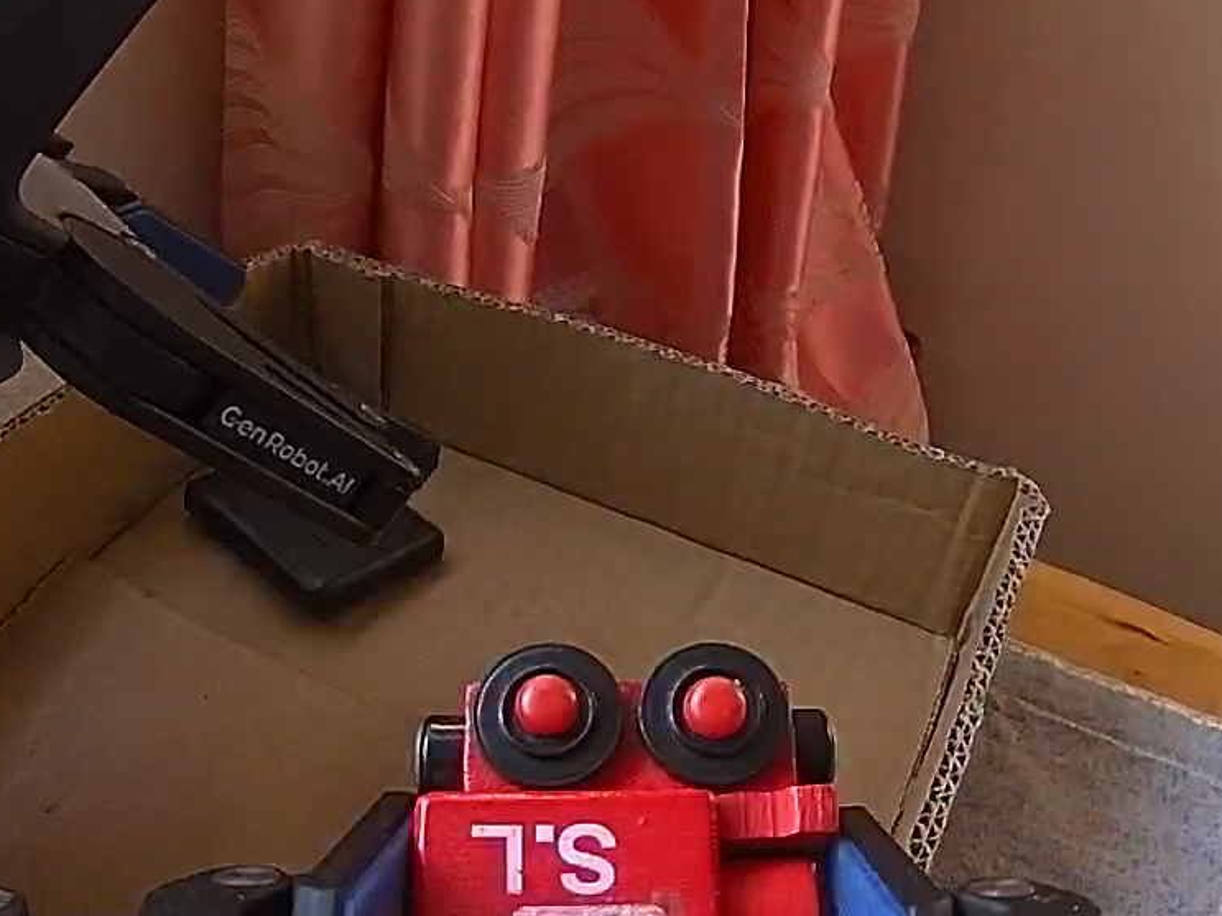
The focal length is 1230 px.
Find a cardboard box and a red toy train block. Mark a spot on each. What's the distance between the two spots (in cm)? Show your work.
Cardboard box: at (41, 689), depth ~ 30.4 cm
Red toy train block: at (617, 844), depth ~ 12.1 cm
Difference across the image ~ 15.7 cm
Depth difference = 30.4 - 12.1 = 18.3 cm
Distance = sqrt(difference across the image**2 + depth difference**2) = sqrt(15.7**2 + 18.3**2) = 24.1 cm
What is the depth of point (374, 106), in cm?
54.1
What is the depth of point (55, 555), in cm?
32.9
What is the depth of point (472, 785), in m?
0.132
